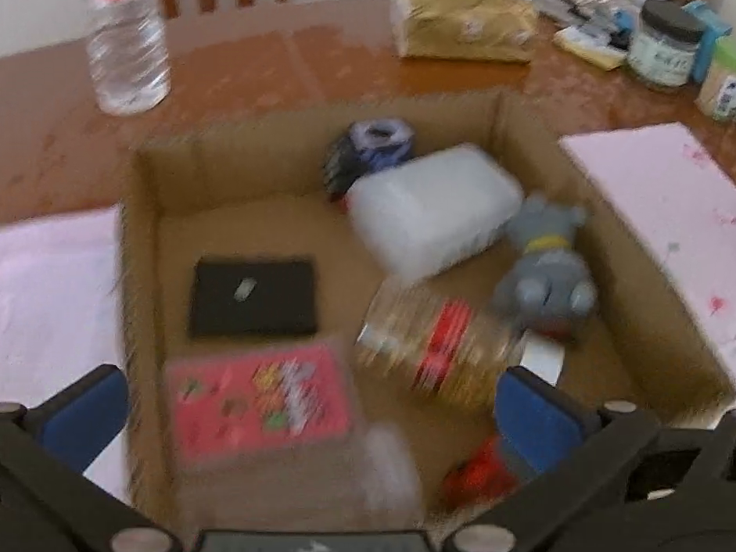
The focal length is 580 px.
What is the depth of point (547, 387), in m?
0.116
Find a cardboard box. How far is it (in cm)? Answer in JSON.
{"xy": [221, 190], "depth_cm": 35.9}
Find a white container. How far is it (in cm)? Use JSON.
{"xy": [425, 214], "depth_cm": 30.2}
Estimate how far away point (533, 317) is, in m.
0.268
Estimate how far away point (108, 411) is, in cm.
12.1
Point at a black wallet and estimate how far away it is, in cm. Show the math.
Position in the image: (260, 295)
Edges: (191, 298), (315, 296)
Span in the image = √((315 - 191)² + (298 - 296)²) = 124 px
Physical span ≈ 6.5 cm
Distance = focal length · physical span / span in the image = 580 · 6.5 / 124 = 30.4 cm
